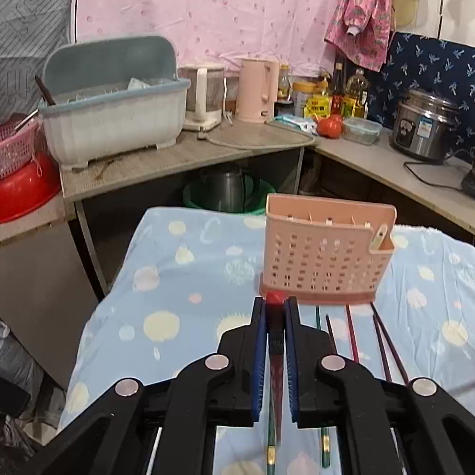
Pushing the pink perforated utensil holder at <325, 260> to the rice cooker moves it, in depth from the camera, farther
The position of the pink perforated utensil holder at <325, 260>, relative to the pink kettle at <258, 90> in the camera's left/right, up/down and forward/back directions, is 5.1 inches right, 21.4 inches down and 23.3 inches back.
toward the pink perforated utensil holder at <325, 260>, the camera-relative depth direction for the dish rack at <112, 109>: closer
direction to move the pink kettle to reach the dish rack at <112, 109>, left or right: left
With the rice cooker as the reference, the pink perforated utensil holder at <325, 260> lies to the left in the picture.
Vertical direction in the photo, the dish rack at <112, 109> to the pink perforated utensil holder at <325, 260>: down.
